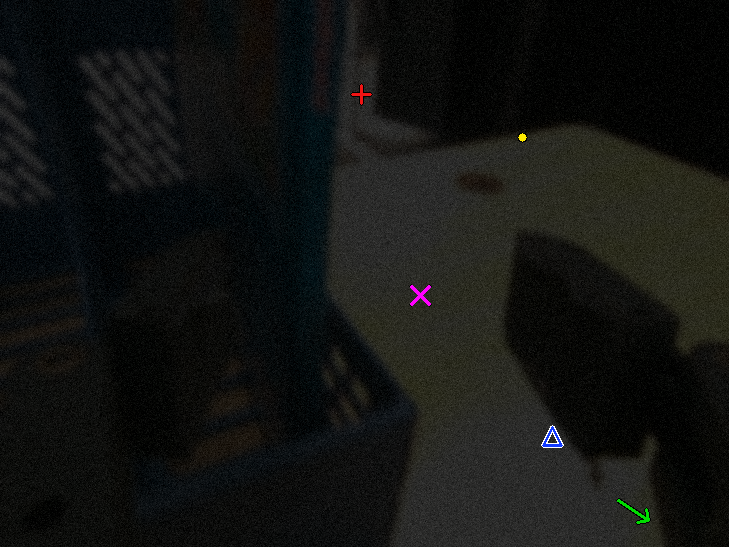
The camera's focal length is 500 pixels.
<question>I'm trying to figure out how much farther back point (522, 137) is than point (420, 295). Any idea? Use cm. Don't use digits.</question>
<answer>Twenty-six centimetres</answer>
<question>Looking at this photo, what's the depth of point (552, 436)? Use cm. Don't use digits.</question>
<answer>Twenty-five centimetres</answer>
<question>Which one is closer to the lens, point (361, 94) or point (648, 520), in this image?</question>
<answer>Point (648, 520)</answer>
